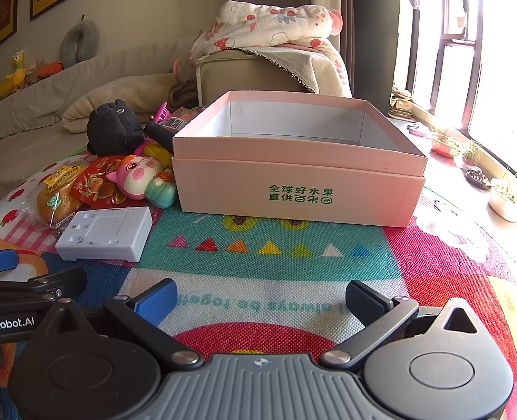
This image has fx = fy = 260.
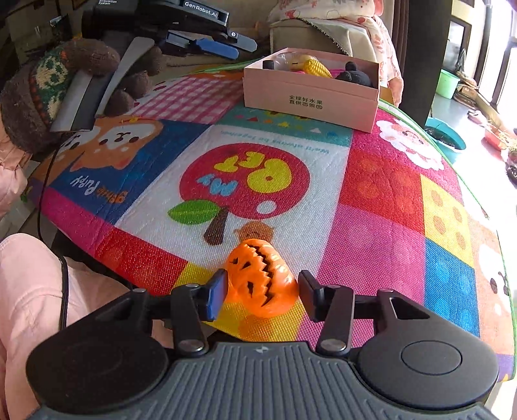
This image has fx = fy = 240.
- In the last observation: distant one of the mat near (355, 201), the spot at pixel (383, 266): mat near (355, 201)
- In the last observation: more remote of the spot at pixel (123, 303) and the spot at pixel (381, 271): spot at pixel (381, 271)
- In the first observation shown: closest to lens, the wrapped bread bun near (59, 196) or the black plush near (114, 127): wrapped bread bun
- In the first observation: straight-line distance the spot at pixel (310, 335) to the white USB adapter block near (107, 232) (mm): 157
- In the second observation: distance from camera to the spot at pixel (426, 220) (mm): 205
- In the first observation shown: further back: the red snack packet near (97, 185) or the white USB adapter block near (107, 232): red snack packet
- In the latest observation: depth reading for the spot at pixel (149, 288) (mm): 166
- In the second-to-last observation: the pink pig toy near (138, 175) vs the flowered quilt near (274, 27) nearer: pink pig toy
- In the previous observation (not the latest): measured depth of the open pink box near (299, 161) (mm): 178
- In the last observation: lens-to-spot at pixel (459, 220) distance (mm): 213
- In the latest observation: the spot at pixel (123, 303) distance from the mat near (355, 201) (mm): 205
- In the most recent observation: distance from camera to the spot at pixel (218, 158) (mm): 267
